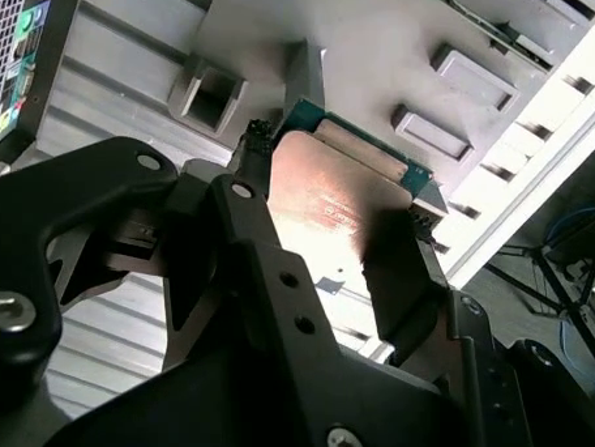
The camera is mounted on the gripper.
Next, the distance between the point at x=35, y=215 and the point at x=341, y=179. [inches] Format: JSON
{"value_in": 3.5}

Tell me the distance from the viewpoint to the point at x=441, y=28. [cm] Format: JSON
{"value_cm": 33.0}

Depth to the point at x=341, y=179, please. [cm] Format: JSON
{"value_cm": 15.0}

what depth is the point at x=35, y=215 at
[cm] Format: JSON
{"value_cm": 7.9}

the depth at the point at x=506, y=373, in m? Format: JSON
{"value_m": 0.095}

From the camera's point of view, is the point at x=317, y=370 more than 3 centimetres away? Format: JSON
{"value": true}

